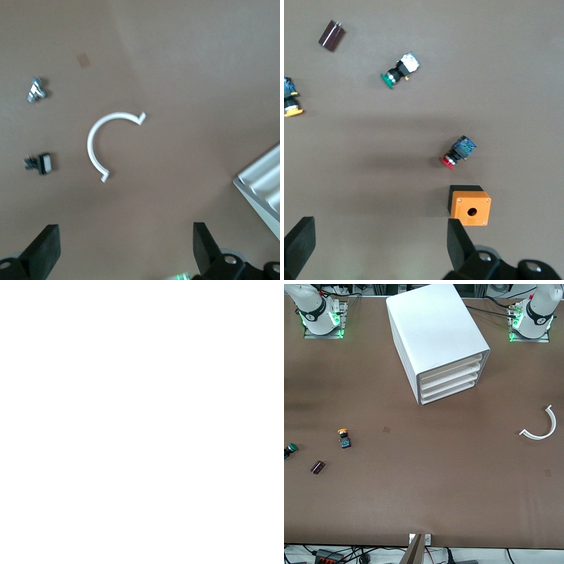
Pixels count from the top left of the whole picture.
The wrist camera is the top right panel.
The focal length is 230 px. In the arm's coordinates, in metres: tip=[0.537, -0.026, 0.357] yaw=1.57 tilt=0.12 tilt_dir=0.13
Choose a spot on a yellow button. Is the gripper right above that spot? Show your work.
Yellow button: pixel (287, 97)
Spot straight below the gripper: (389, 130)
Offset right in the image ≈ -0.208 m
Offset up in the image ≈ 0.078 m
Image right, in the arm's axes = (cos(yaw), sin(yaw)) = (cos(1.57), sin(1.57)) = (0.001, 1.000)
Image up, in the arm's axes = (-sin(yaw), cos(yaw)) = (-1.000, 0.001)
Move = offset right × image right + offset up × image up = -0.208 × (0.001, 1.000) + 0.078 × (-1.000, 0.001) = (-0.078, -0.208) m
Target = tip + move = (0.537, -0.026) + (-0.078, -0.208) = (0.459, -0.234) m
Distance to move = √((-0.078)² + (-0.208)²) = 0.222 m
Lined up (within 0.02 m)? 0.222 ≥ 0.02, so no
